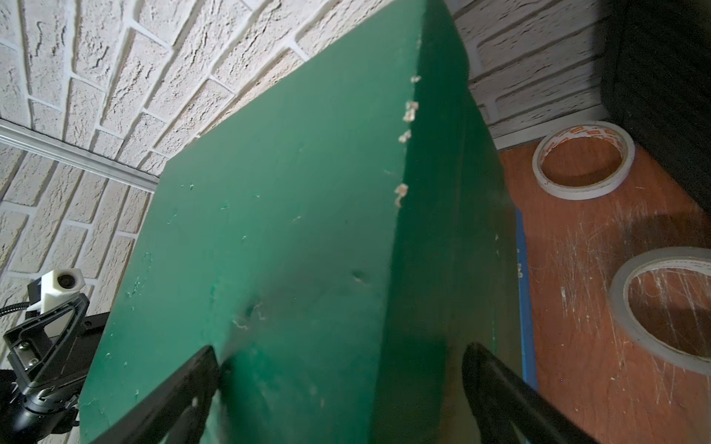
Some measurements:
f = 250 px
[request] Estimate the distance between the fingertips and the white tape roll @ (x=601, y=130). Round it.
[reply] Approx. 41 centimeters
